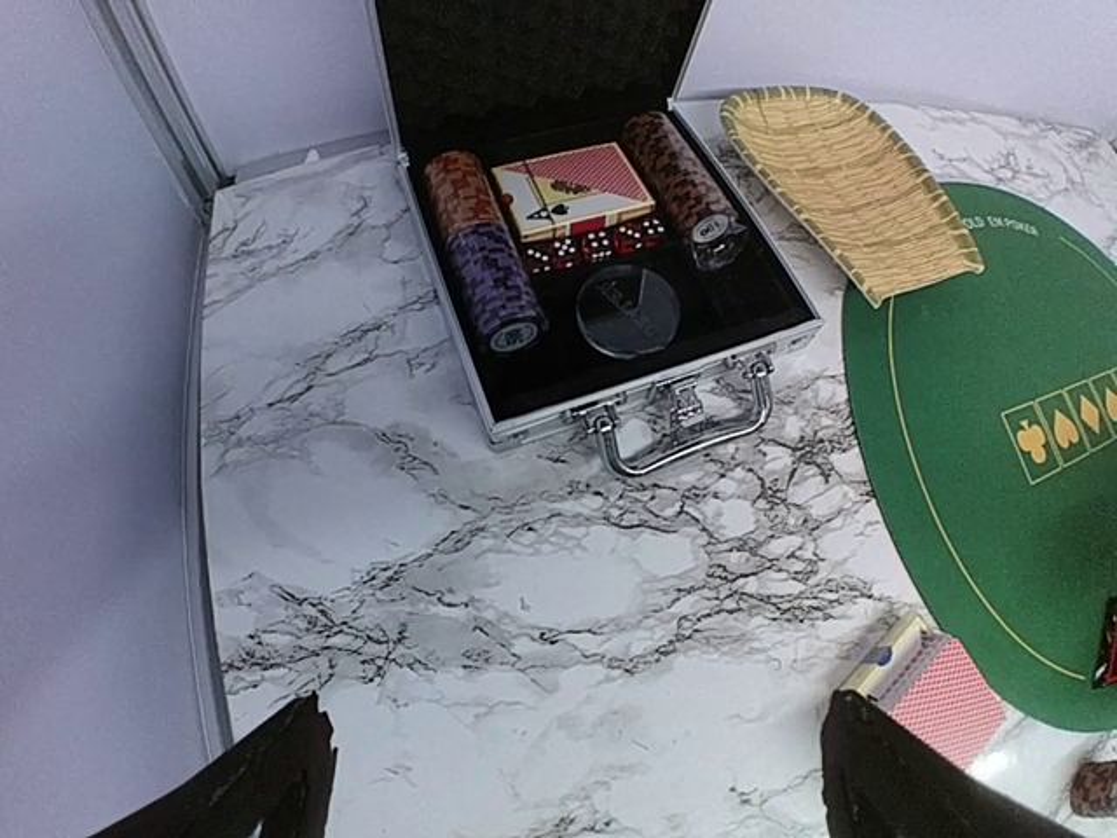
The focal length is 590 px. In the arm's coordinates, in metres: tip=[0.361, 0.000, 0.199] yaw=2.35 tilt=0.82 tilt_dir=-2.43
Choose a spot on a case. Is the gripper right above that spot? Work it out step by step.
Case: pixel (507, 82)
Spot straight below the gripper: (551, 688)
Gap right in the picture: about -0.029 m
Gap up in the picture: about 0.342 m
Picture right, in the arm's axes = (cos(yaw), sin(yaw)) = (cos(2.35), sin(2.35)) = (-0.703, 0.711)
Picture up, in the arm's axes = (-sin(yaw), cos(yaw)) = (-0.711, -0.703)
Move = gap right * picture right + gap up * picture up = -0.029 * (-0.703, 0.711) + 0.342 * (-0.711, -0.703) = (-0.223, -0.261) m
Target = tip + move = (0.361, 0.000) + (-0.223, -0.261) = (0.138, -0.261) m
Length of the move = sqrt((-0.223)^2 + (-0.261)^2) = 0.343 m
Lined up (within 0.02 m)? 0.343 >= 0.02, so no
